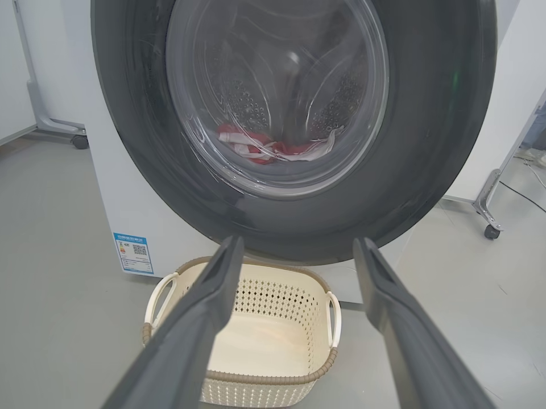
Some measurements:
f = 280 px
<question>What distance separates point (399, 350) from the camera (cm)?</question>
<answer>6.0 cm.</answer>
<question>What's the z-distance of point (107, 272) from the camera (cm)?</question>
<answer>68.4 cm.</answer>
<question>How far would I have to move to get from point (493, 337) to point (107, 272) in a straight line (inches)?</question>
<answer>38.0 in.</answer>
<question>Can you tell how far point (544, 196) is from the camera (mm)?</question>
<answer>1500 mm.</answer>
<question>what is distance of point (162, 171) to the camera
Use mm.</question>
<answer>468 mm.</answer>
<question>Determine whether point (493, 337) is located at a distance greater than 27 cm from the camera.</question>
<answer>Yes.</answer>
